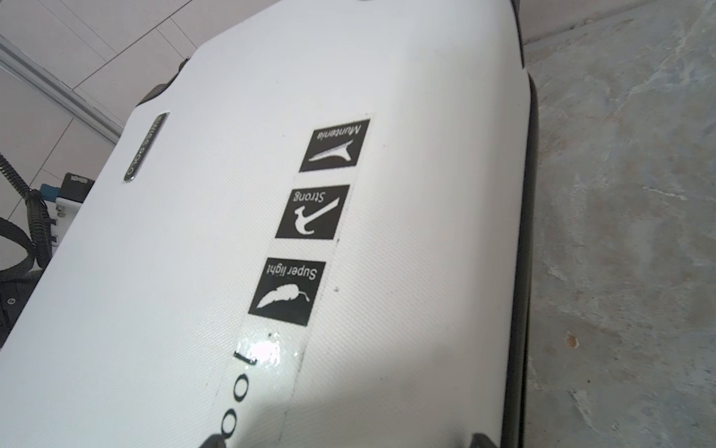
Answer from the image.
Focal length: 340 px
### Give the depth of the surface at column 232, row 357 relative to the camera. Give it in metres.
0.107 m

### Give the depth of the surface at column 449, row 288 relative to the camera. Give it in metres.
0.098 m

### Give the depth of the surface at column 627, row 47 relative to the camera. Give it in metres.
0.353 m

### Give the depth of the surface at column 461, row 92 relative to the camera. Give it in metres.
0.126 m

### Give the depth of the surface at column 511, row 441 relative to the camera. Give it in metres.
0.100 m

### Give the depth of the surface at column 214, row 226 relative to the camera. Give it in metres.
0.147 m

